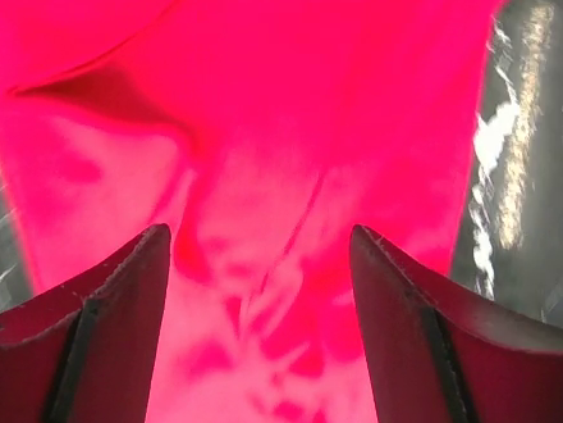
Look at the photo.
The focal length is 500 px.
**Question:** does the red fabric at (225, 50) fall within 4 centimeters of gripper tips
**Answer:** No.

